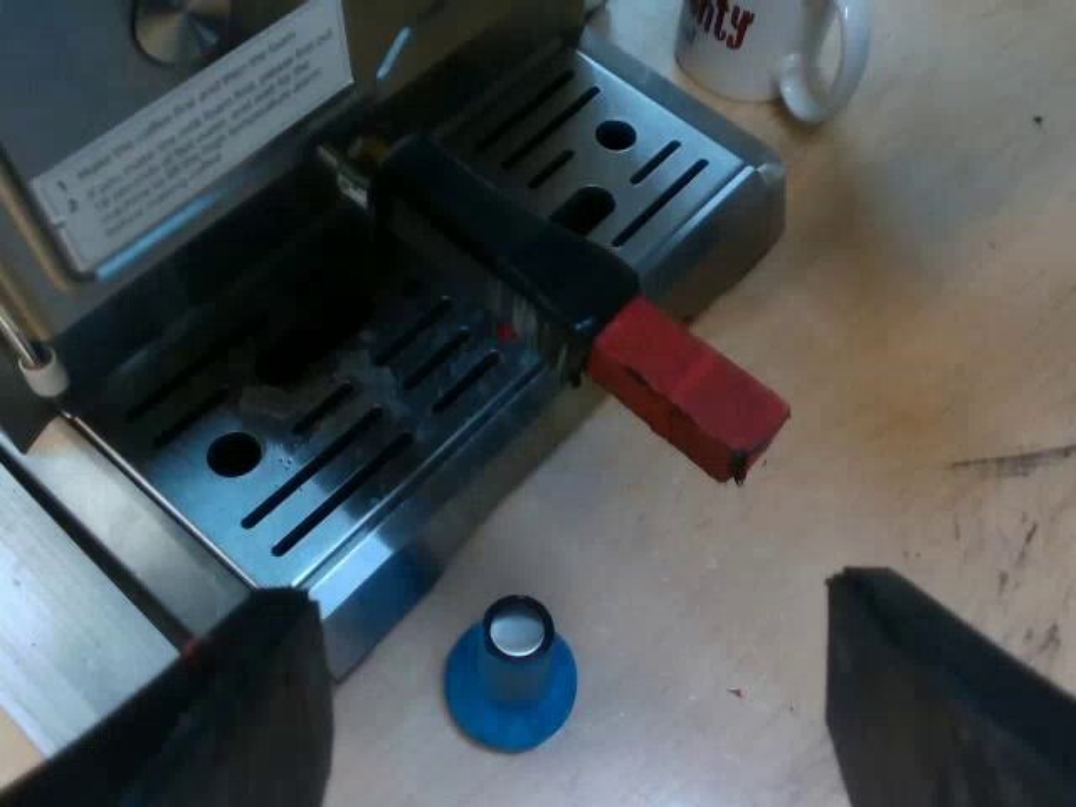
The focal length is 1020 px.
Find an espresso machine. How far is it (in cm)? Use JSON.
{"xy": [296, 353], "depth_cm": 39.9}
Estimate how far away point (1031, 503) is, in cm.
45.2
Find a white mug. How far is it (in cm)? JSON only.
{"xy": [745, 49], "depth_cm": 53.1}
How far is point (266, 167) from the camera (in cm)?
21.5
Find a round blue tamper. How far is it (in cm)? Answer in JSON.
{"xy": [510, 671], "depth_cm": 33.8}
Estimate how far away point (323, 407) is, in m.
0.388
